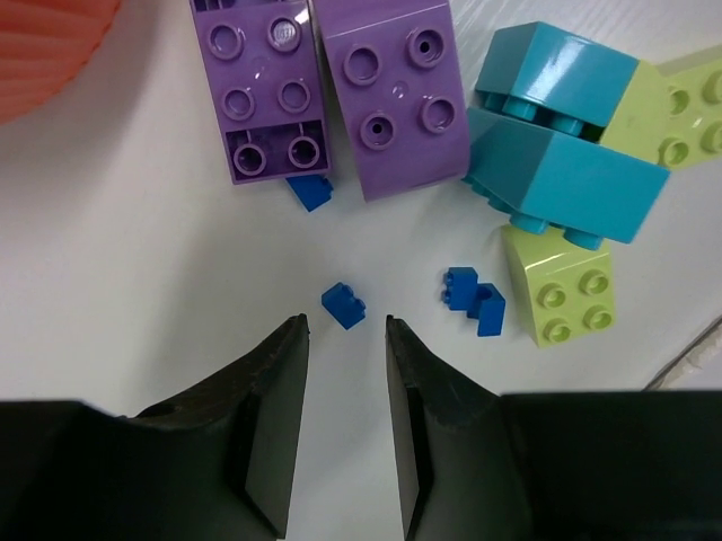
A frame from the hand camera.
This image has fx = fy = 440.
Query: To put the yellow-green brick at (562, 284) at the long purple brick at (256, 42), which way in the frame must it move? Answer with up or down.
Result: up
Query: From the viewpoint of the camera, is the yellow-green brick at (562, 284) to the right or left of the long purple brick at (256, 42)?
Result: right
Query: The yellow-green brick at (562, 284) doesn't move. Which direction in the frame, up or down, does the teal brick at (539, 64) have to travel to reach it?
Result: down
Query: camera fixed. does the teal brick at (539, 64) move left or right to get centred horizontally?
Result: left
